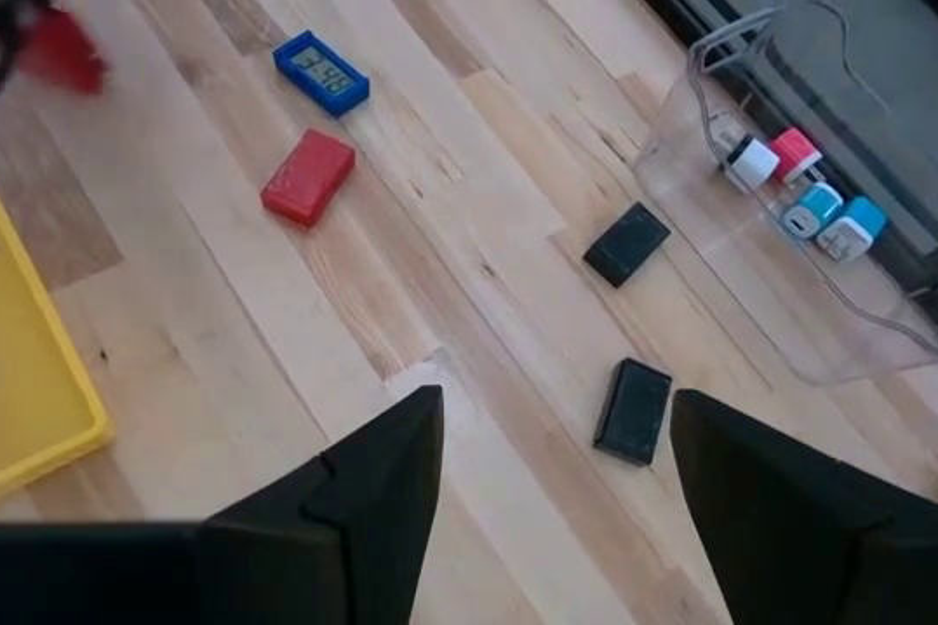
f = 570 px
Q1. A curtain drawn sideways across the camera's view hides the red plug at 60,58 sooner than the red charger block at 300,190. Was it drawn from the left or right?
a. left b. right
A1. a.

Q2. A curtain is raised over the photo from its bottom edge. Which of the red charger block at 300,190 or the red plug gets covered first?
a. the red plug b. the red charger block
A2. b.

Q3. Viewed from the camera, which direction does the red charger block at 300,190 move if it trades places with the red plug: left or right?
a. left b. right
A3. a.

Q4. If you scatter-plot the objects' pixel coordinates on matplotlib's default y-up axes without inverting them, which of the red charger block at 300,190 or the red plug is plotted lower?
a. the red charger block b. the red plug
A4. b.

